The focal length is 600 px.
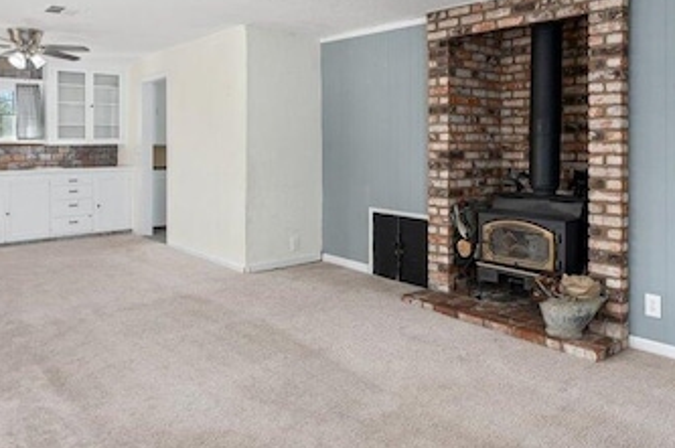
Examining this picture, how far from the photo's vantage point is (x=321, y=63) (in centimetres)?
610

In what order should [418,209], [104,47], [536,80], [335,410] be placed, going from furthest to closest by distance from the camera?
1. [104,47]
2. [418,209]
3. [536,80]
4. [335,410]

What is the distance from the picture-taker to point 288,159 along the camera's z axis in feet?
19.5

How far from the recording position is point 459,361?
361cm

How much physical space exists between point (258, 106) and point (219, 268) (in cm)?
164

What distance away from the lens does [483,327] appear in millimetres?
4202

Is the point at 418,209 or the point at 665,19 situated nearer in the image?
the point at 665,19

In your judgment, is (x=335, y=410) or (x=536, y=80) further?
(x=536, y=80)

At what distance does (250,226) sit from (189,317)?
1461 mm

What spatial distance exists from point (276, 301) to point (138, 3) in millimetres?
2571

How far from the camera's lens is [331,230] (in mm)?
6194

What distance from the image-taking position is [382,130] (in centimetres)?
553

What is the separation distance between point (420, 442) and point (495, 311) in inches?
72.2

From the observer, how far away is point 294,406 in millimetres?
3044

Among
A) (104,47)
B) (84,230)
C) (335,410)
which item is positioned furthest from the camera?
(84,230)

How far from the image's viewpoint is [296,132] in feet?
19.7

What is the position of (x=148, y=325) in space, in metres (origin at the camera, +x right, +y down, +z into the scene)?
(-1.31, 0.68, 4.27)

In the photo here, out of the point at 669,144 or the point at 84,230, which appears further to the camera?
the point at 84,230

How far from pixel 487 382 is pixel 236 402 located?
4.34ft

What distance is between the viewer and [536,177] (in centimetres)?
447

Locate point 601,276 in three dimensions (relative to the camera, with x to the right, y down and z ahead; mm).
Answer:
(1689, 321, 3909)

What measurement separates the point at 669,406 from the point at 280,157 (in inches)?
154

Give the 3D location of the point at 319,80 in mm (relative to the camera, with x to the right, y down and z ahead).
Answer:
(-190, -1512, 6109)
